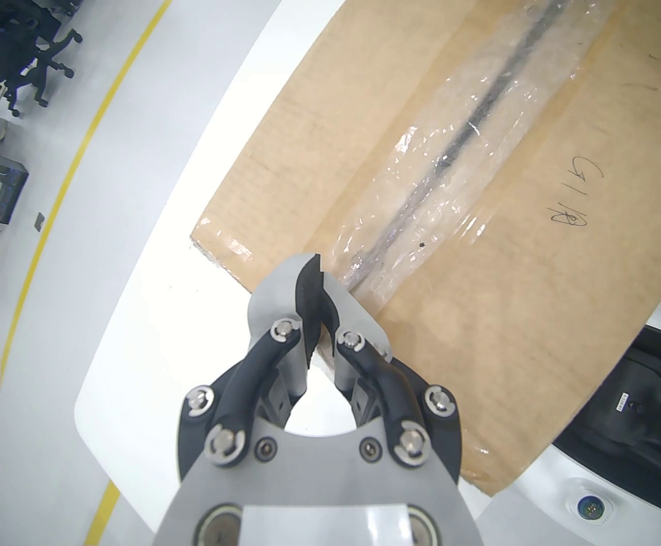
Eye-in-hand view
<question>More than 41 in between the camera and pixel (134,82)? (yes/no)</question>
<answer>yes</answer>
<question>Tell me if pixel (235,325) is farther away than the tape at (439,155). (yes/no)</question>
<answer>yes</answer>
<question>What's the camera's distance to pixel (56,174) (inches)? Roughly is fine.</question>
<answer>roughly 61 in</answer>
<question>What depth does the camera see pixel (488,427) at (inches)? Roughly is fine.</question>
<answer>roughly 5 in</answer>
